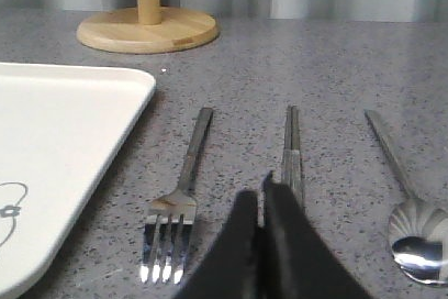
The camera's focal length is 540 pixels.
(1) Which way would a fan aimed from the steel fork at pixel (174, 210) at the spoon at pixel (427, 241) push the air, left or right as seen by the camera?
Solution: Right.
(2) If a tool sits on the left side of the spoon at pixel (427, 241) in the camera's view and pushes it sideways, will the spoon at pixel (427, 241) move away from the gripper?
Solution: Yes.
